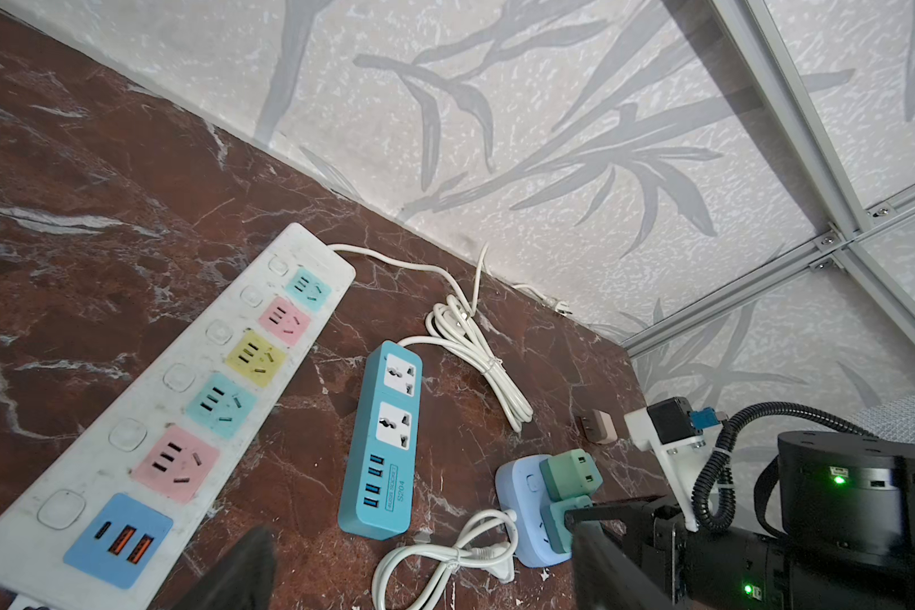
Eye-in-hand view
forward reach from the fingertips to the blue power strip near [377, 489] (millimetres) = 157
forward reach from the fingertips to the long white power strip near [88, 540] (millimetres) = 69
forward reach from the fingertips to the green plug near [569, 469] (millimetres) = 225
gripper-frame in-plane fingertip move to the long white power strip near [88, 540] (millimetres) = 169 to the left; 88 down
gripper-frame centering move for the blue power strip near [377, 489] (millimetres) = 33 to the left; 153 down
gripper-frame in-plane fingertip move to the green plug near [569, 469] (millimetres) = 153 to the right; 205 down
